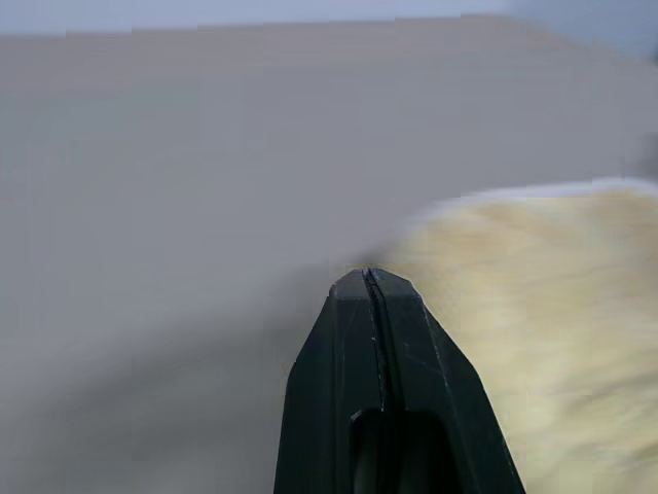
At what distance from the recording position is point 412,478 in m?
0.06

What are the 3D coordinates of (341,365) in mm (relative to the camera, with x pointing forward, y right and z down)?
(64, 2, 19)

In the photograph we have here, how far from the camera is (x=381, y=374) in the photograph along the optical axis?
64 millimetres

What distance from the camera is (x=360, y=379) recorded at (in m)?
0.06

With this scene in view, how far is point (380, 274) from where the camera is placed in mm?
92

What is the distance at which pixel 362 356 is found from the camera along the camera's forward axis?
66mm

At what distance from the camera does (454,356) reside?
0.220ft

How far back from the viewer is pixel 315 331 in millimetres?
76

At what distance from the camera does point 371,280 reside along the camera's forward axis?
90 mm

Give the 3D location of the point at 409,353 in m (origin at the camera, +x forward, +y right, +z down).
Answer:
(0.066, 0.013, 0.017)

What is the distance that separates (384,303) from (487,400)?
2.4 cm

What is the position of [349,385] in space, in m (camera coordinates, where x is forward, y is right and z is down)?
(0.062, 0.003, 0.021)

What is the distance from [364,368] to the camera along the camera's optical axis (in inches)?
2.52
